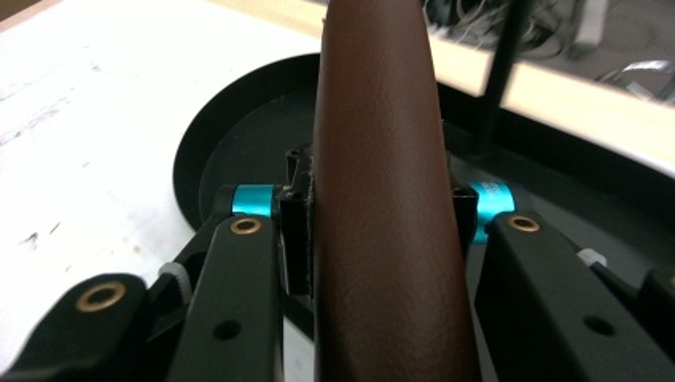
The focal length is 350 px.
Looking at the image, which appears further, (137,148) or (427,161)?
(137,148)

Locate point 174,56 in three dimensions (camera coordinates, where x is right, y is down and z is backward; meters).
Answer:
(-0.146, -0.120, -0.308)

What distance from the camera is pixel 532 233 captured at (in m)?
0.07

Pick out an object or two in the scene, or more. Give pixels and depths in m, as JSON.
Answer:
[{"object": "brown pouch", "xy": [382, 175], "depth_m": 0.076}, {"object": "tray", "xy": [231, 144], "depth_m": 0.233}]

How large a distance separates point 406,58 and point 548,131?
0.13 meters

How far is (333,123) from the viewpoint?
0.09 metres

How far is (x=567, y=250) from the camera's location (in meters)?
0.07

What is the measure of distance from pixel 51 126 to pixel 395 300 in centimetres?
32.3

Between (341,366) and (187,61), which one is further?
(187,61)

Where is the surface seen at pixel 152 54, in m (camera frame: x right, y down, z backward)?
(-0.169, -0.124, -0.313)

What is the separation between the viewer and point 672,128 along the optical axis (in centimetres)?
22.4

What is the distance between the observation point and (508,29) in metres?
0.14

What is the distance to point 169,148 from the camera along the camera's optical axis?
242 millimetres

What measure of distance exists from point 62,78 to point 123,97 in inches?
3.17

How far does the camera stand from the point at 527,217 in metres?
0.08

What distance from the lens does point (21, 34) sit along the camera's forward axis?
1.203 feet

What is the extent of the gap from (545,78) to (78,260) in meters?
0.34
